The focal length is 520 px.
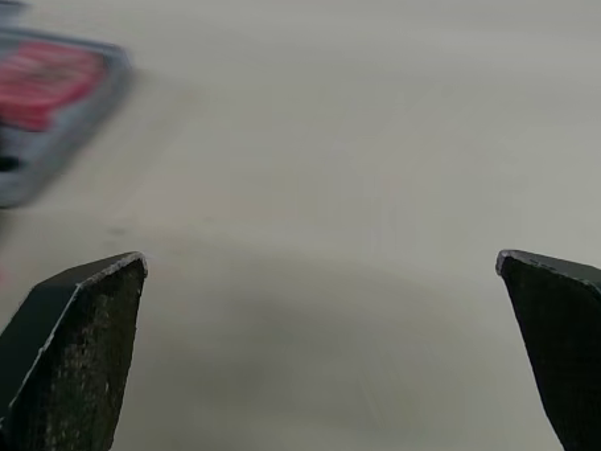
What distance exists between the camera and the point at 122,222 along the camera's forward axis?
0.686ft

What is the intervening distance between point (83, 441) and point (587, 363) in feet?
0.24

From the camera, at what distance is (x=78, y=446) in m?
0.07

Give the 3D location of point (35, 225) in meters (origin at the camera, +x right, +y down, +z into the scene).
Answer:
(-0.109, 0.000, 0.205)

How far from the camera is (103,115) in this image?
0.844ft

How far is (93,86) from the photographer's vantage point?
0.832ft

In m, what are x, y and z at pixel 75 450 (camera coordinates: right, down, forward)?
(-0.030, 0.030, 0.066)

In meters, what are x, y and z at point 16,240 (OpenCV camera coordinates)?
(-0.114, 0.006, 0.199)

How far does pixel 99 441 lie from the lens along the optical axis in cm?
7.4

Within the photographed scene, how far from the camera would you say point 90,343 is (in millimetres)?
71

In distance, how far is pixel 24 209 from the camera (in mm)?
210

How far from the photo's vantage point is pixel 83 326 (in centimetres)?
7.0

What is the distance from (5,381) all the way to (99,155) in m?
0.20

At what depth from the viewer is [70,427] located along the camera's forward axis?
64 millimetres

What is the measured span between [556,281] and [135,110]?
230 mm
